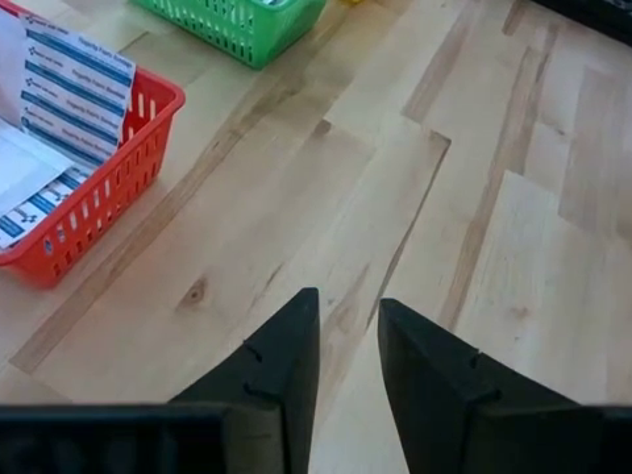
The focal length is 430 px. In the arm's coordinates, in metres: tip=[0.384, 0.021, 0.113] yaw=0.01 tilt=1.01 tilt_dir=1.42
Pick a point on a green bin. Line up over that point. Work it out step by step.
Green bin: pixel (253, 28)
Going straight down, the gripper lands at: (275, 416)
Gap right in the image ≈ -0.035 m
Gap up in the image ≈ 0.224 m
Image right, in the arm's axes = (cos(yaw), sin(yaw)) = (cos(0.01), sin(0.01)) = (1.000, 0.010)
Image up, in the arm's axes = (-sin(yaw), cos(yaw)) = (-0.010, 1.000)
Move = gap right × image right + gap up × image up = -0.035 × (1.000, 0.010) + 0.224 × (-0.010, 1.000) = (-0.037, 0.224) m
Goal = tip + move = (0.384, 0.021) + (-0.037, 0.224) = (0.347, 0.245) m
Distance to move = √((-0.037)² + 0.224²) = 0.227 m
Already lined up (within 0.02 m)? 0.227 ≥ 0.02, so no
